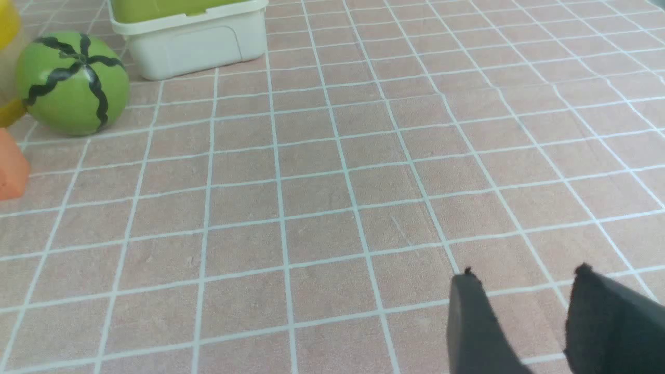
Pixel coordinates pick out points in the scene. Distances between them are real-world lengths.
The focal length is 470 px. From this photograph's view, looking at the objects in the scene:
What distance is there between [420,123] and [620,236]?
15.4 cm

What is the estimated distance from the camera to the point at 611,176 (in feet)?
0.949

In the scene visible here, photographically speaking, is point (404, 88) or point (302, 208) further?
point (404, 88)

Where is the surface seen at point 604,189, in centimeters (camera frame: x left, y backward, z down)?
(-15.6, -28.2, -0.3)

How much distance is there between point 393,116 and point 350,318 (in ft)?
0.594

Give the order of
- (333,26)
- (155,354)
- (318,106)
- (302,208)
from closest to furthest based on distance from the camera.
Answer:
(155,354) → (302,208) → (318,106) → (333,26)

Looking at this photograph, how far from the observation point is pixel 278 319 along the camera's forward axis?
23.7 cm

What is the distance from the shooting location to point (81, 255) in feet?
0.925

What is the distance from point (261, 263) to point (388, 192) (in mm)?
91

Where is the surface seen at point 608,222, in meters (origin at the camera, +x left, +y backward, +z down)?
(-0.148, -0.263, 0.015)

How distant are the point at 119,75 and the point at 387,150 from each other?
0.207 m

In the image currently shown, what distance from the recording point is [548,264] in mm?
247

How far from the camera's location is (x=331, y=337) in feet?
0.745

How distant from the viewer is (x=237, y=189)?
0.315m

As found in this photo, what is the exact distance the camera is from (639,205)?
10.61 inches

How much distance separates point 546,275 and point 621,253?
42 mm

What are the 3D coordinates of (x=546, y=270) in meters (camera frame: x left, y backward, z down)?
(-0.105, -0.244, 0.039)

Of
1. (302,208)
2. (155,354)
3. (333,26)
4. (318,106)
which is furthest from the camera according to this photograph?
(333,26)

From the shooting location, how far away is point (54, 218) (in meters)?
0.309

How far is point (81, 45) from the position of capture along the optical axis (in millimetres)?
333

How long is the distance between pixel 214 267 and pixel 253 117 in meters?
0.154

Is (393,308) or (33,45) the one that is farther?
(33,45)

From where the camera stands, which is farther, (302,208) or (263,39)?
(263,39)
